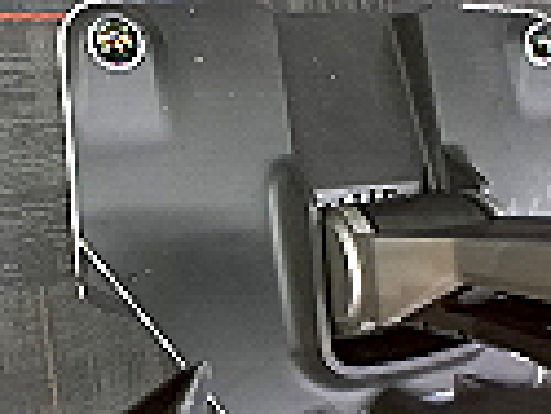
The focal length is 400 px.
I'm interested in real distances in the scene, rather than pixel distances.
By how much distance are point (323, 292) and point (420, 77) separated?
12.01 inches

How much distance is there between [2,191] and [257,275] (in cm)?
45.1

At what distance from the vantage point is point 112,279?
14.31 inches

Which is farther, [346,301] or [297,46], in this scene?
[297,46]

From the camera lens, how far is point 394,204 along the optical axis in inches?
15.38

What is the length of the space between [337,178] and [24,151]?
480 mm

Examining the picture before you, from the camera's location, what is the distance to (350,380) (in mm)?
413

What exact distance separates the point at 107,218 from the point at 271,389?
0.234 m

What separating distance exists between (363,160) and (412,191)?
0.073 metres

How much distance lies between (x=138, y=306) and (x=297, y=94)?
29.9cm

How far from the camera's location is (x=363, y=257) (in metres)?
0.353

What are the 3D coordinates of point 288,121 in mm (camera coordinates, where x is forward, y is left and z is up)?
(434, -14, 93)

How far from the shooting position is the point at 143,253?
37.1 cm

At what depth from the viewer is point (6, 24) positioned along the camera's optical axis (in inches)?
23.14

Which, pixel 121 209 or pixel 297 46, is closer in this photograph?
pixel 121 209

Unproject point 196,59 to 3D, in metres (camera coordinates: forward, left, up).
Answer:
(0.412, 0.083, 0.154)

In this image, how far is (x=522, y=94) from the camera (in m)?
0.536

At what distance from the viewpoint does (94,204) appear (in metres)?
0.364

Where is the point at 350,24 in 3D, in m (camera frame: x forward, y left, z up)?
(0.528, -0.097, 0.239)

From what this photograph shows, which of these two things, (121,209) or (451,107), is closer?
(121,209)

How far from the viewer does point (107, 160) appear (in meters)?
0.372
